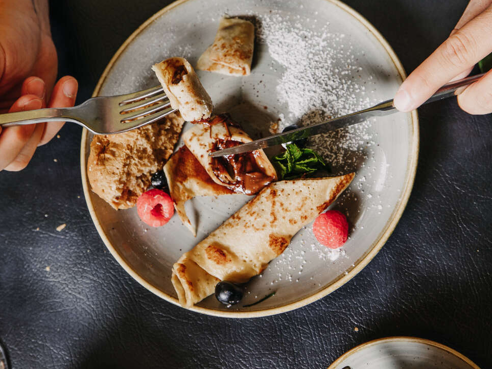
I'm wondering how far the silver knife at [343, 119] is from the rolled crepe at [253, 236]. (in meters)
0.113 m
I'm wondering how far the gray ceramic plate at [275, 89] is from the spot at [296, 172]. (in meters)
0.070 m
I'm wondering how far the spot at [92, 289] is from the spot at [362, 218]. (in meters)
0.214 m
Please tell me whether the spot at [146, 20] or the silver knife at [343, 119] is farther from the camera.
the spot at [146, 20]
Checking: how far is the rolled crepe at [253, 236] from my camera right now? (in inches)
15.6 in
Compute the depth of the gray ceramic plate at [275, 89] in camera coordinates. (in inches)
16.7 in
